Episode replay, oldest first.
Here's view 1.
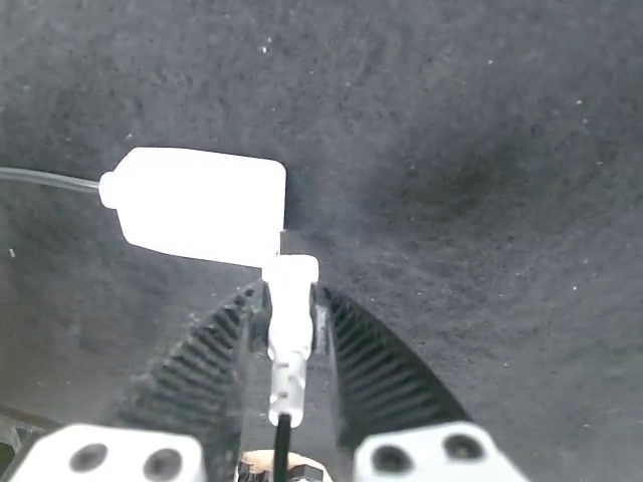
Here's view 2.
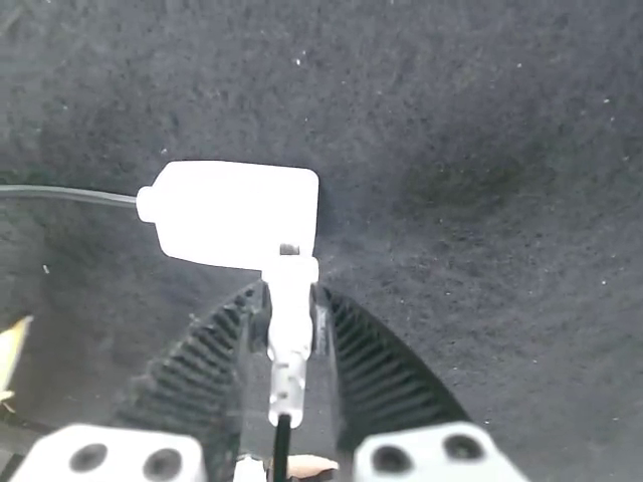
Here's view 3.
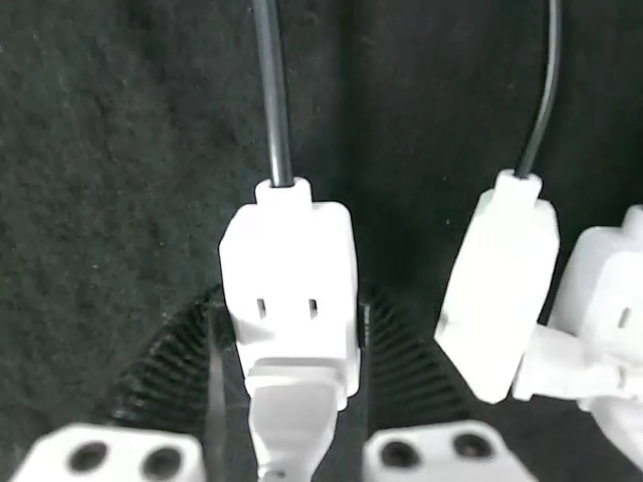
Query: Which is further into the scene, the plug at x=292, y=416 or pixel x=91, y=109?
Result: Pixel x=91, y=109 is deeper.
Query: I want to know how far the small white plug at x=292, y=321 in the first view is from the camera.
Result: Looks like 119 mm.
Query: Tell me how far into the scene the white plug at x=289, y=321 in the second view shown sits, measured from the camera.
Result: 119 mm from the camera.
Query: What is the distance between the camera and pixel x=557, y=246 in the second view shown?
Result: Estimated at 152 mm.
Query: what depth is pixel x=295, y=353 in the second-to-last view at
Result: 111 mm, roughly.
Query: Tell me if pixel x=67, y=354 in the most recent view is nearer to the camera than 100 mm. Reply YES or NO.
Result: NO
